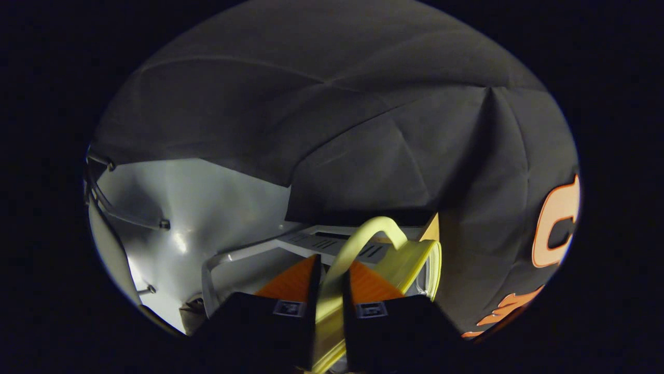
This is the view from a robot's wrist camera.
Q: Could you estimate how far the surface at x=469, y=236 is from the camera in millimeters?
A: 425
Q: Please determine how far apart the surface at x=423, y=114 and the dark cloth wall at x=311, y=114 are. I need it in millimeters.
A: 311
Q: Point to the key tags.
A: Not found.
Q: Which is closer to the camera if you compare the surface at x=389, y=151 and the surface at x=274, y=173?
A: surface at x=389, y=151
